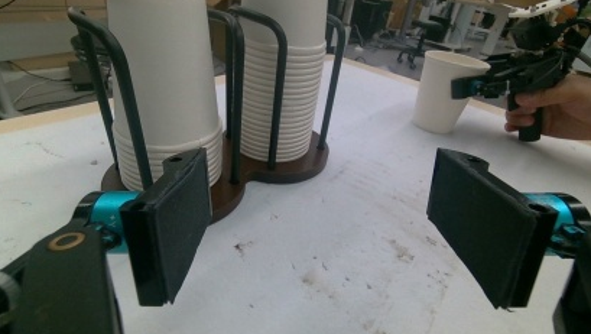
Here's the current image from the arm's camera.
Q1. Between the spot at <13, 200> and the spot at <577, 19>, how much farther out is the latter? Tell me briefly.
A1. Estimated 126 mm.

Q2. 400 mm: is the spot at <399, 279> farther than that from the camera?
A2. No.

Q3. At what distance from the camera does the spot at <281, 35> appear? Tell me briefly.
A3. About 205 mm.

